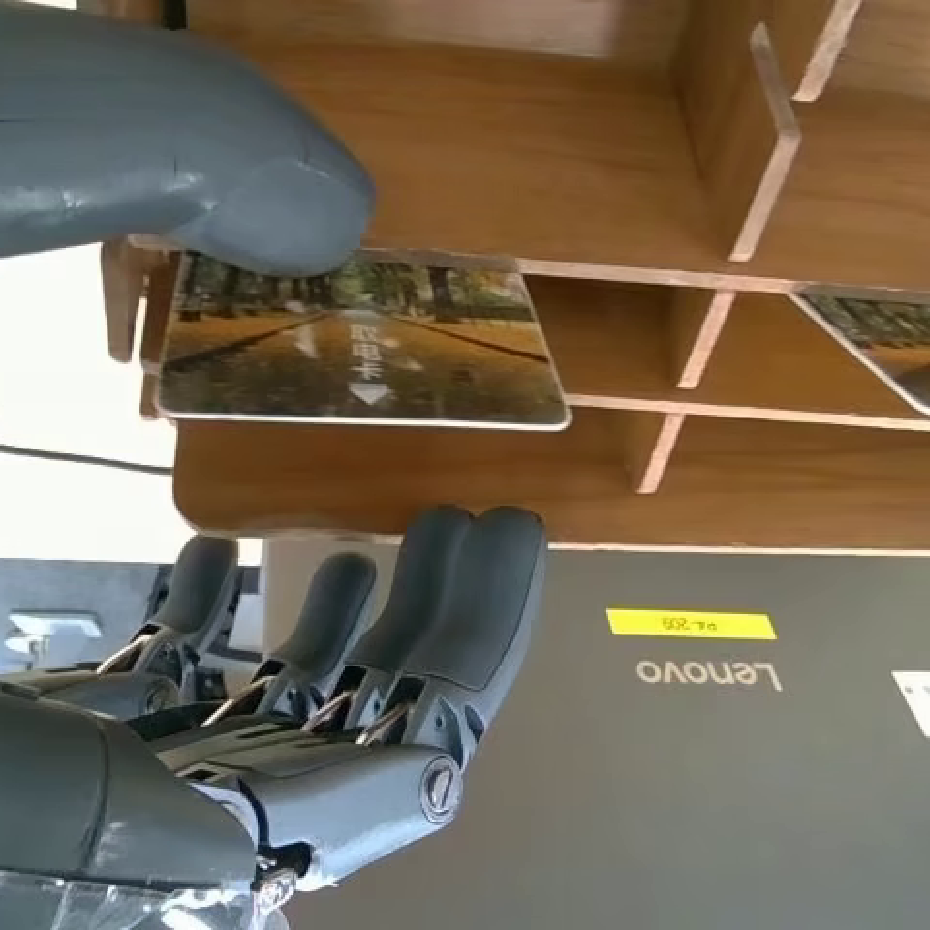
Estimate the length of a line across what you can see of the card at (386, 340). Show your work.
Physical span ≈ 5.5 cm
Opposite edges: (167, 333), (545, 346)
Span in the image = √((545 − 167)² + (346 − 333)²) = 378 px
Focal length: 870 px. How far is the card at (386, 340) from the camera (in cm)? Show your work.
Depth = focal length × physical span ÷ span in the image = 870 × 5.5 ÷ 378 = 12.7 cm
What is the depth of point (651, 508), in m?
0.181
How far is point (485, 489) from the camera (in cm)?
18.1
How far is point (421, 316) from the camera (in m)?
0.131
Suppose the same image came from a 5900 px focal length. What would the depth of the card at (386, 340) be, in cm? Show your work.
Depth = focal length × physical span ÷ span in the image = 5900 × 5.5 ÷ 378 = 85.8 cm
